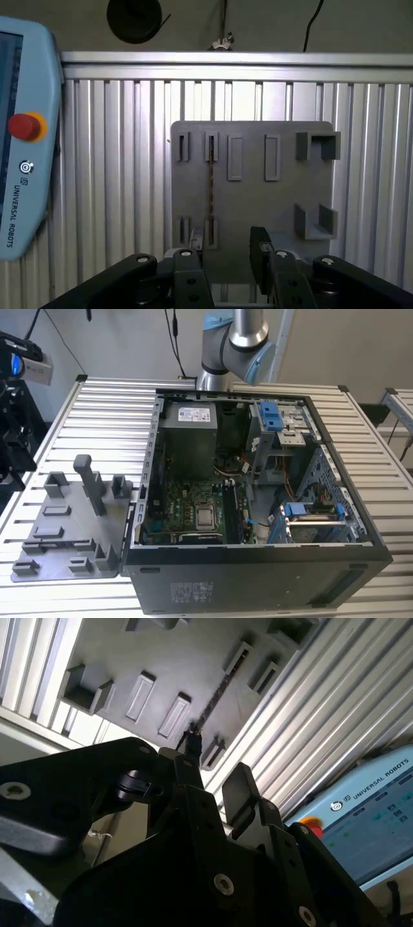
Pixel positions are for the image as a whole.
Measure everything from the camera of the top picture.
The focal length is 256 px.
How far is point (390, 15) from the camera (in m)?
1.073
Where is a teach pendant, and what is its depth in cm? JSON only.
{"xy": [22, 142], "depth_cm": 30.3}
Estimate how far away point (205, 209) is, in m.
0.331
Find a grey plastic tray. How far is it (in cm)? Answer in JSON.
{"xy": [284, 186], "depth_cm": 32.9}
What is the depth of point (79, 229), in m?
0.346
